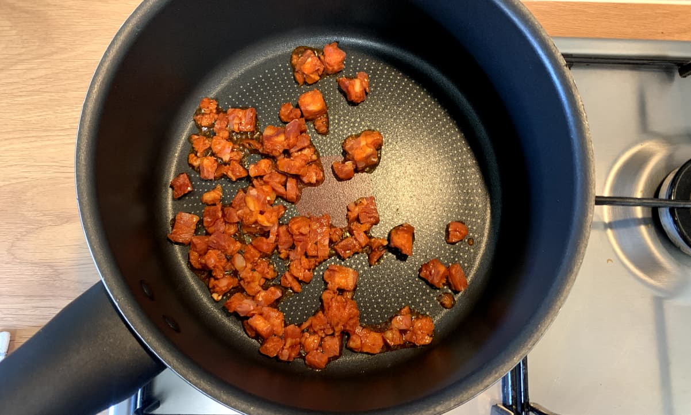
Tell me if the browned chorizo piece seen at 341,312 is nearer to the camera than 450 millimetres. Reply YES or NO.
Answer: YES
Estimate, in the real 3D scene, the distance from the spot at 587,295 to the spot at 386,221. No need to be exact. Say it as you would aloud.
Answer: ninety-nine millimetres
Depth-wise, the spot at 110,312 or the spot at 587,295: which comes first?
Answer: the spot at 110,312
